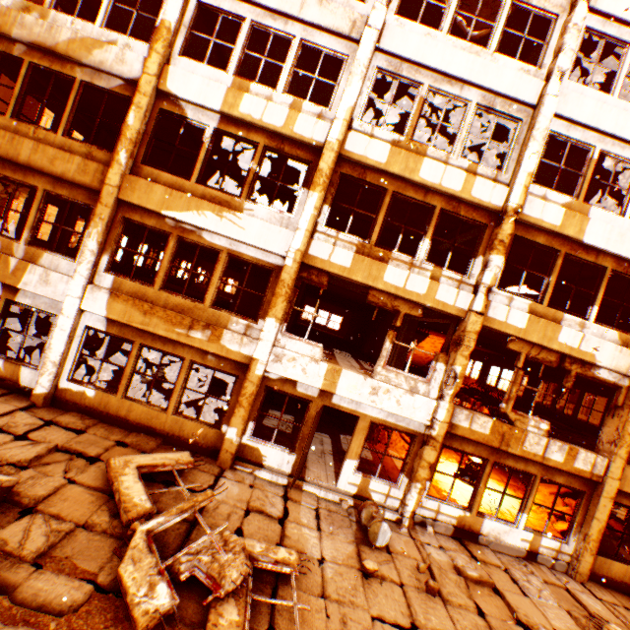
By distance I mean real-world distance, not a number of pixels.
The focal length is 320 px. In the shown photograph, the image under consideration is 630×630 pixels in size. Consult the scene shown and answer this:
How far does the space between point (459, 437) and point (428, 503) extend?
6.47 ft

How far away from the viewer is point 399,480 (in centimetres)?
859

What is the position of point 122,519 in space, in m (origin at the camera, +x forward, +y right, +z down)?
(5.32, -3.25, 3.45)

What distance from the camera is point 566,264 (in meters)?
10.9

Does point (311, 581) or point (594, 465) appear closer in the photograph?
point (311, 581)

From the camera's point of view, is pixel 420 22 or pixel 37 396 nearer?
pixel 37 396

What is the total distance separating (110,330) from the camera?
8281mm

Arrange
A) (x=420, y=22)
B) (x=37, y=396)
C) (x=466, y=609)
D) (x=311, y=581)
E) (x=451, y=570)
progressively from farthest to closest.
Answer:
(x=420, y=22)
(x=37, y=396)
(x=451, y=570)
(x=466, y=609)
(x=311, y=581)

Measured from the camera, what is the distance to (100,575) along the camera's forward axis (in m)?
4.42

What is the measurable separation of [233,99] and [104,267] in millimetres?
5520

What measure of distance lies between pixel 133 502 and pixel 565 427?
17037 mm

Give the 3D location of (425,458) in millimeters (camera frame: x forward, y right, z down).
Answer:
(8242, 2898, 3748)

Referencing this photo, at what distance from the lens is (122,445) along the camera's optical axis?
754cm

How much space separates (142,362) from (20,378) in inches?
193

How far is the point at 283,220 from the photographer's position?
27.5ft

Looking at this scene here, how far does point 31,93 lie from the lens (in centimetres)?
1012

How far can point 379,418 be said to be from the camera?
850cm

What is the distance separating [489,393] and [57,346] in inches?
940

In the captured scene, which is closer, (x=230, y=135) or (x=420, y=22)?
(x=230, y=135)

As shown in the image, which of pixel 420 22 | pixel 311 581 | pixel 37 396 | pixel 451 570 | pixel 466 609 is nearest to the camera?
pixel 311 581

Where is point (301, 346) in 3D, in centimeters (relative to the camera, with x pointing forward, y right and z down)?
(842, -36, 83)

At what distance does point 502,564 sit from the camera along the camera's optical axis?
26.2 ft

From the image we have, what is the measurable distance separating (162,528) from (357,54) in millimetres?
11130
